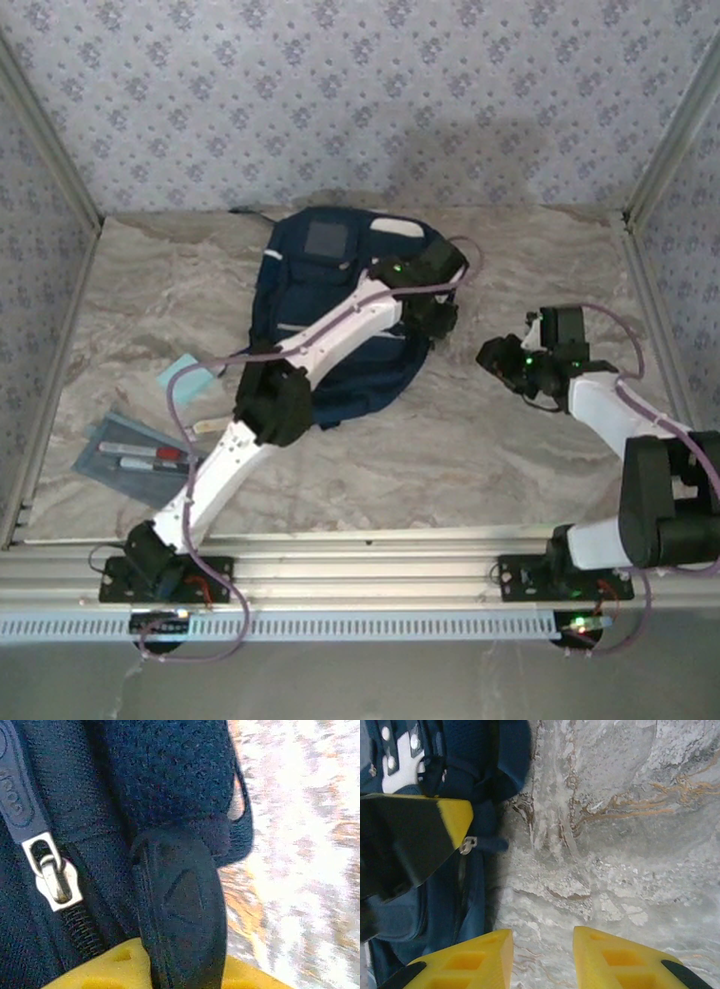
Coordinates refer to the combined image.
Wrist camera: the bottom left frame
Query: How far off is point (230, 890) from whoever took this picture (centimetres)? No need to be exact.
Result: 14
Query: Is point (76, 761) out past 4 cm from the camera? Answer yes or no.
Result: Yes.
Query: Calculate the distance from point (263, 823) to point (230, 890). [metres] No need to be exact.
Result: 0.03
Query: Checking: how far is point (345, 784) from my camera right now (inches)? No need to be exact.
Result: 6
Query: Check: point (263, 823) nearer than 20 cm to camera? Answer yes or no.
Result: Yes.
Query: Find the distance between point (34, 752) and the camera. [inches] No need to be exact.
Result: 3
